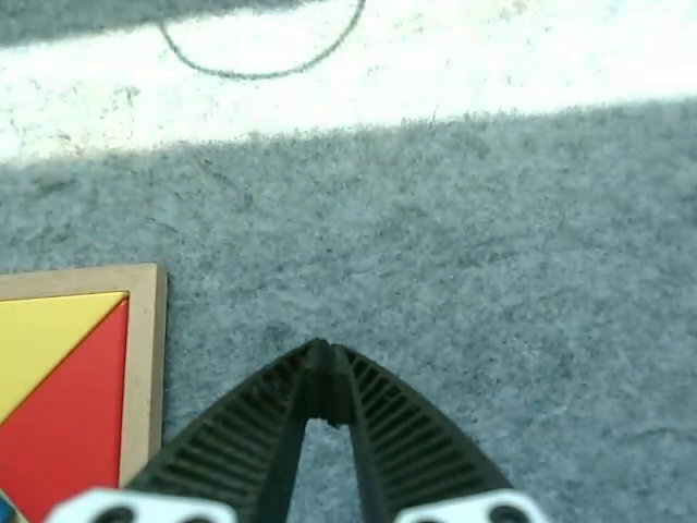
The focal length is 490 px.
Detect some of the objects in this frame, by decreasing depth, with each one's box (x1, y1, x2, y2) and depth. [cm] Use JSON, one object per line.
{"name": "yellow triangle block", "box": [0, 292, 127, 424], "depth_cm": 16.7}
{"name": "wooden tangram tray", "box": [0, 264, 167, 523], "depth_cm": 16.5}
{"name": "red triangle block", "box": [0, 301, 129, 523], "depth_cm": 15.8}

